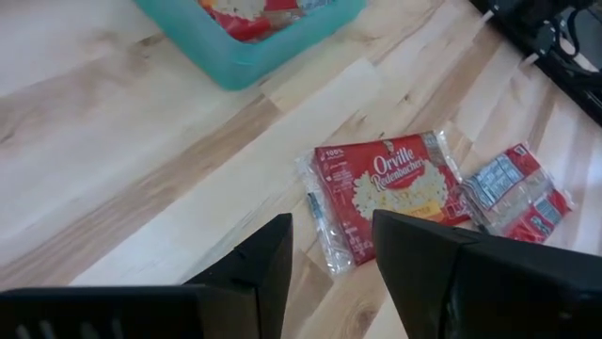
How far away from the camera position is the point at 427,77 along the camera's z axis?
41.0 cm

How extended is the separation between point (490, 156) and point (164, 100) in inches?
15.08

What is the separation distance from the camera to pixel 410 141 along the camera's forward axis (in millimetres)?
319

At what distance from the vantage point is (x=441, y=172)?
1.041 ft

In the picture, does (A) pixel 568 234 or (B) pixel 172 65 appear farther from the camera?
(A) pixel 568 234

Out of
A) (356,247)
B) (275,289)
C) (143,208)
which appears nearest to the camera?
(275,289)

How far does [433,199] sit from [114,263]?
0.882 ft

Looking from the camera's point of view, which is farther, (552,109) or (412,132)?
(552,109)

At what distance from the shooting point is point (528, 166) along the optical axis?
0.386 metres

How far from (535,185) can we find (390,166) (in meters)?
0.218

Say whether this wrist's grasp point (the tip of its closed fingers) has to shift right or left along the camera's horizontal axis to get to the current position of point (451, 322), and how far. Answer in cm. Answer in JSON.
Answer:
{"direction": "right", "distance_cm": 1.8}

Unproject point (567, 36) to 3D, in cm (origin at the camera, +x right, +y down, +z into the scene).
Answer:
(47.4, -24.5, 54.1)

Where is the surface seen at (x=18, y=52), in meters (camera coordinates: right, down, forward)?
(-0.203, -0.085, 0.215)

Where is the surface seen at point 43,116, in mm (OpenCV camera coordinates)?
(-174, -38, 202)

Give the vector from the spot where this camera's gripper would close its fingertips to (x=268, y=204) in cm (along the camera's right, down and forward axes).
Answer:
(-3.7, 0.6, 12.8)

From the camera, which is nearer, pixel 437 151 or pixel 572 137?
pixel 437 151

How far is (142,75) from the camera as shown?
0.252 m

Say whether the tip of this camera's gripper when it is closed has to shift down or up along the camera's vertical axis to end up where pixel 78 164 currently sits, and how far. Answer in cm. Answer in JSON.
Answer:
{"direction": "up", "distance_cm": 2.4}

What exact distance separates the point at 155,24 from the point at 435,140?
311 mm

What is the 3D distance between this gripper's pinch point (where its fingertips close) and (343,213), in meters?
0.151

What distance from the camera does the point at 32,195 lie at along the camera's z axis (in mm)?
179

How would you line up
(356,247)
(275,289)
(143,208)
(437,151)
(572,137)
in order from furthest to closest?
(572,137) > (437,151) > (356,247) > (143,208) > (275,289)

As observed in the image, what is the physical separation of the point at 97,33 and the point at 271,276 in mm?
284

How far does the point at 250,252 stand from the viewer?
0.245 feet

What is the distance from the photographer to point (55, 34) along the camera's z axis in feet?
0.782

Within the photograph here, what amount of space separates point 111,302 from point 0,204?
0.654ft

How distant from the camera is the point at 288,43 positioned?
28.4cm
